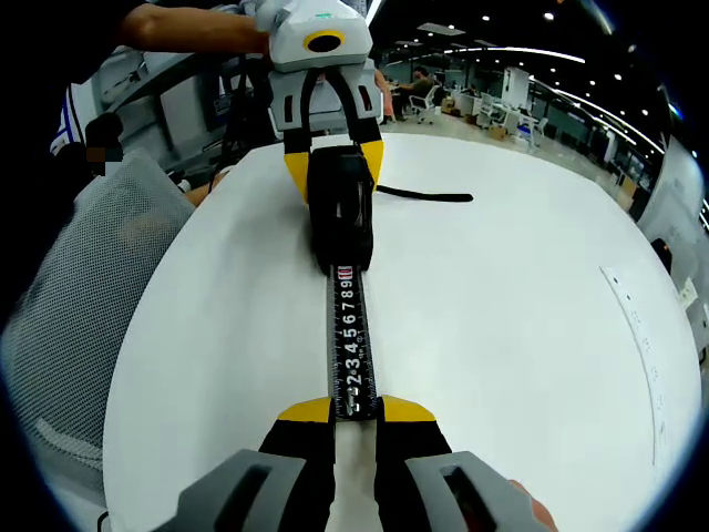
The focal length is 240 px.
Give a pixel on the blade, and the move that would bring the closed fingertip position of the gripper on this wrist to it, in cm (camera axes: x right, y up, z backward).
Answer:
(349, 326), offset (-0.9, 3.4, -1.9)

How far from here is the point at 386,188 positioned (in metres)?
0.275

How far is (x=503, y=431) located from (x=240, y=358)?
186mm

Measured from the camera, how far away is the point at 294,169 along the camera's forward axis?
0.601 feet

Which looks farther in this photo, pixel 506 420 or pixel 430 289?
pixel 430 289

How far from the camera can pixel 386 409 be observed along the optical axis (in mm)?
93

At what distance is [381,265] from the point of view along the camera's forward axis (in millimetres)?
199

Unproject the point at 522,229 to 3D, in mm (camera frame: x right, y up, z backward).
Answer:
(205, 66, -235)

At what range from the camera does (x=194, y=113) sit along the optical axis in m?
1.467

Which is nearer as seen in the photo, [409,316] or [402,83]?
[409,316]

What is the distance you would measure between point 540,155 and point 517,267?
14.699ft

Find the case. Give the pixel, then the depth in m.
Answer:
(340, 216), 0.157 m

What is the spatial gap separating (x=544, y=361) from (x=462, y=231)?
155 millimetres

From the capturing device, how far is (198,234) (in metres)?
0.245

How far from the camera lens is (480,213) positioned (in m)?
0.253

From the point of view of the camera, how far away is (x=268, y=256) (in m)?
0.210

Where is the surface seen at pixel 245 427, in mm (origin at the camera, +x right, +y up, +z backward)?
(-71, -91, -115)

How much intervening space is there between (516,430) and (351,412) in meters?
0.113

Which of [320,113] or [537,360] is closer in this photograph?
[537,360]
